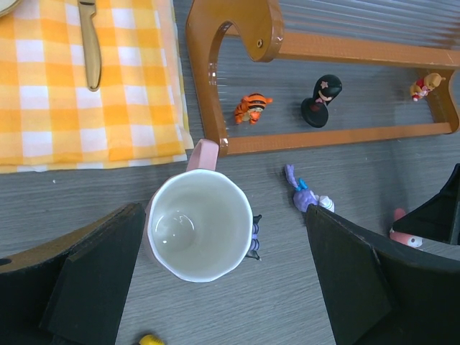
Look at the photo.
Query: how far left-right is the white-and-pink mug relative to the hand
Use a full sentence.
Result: The left/right gap between the gripper fingers and the white-and-pink mug measures 3.0 cm left.
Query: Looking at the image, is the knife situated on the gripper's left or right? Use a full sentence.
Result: Relative to my fingers, the knife is on my left.
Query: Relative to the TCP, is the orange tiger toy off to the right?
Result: yes
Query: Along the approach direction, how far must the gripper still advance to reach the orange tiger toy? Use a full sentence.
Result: Along the gripper's pointing direction, the orange tiger toy lies ahead of the fingertips by 17.6 cm.
